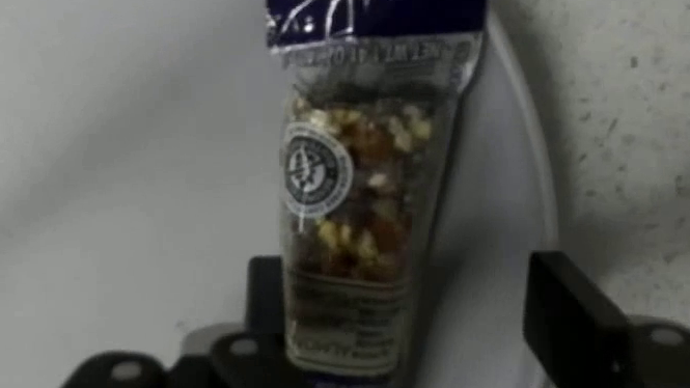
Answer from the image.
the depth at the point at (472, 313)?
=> 19.1 centimeters.
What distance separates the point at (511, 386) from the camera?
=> 19.3 centimeters.
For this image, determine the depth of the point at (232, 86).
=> 17.6 centimeters.
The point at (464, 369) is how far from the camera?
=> 19.4 centimeters.
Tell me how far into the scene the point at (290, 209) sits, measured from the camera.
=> 16.8 centimeters.
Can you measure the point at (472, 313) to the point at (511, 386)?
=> 2.1 centimeters.
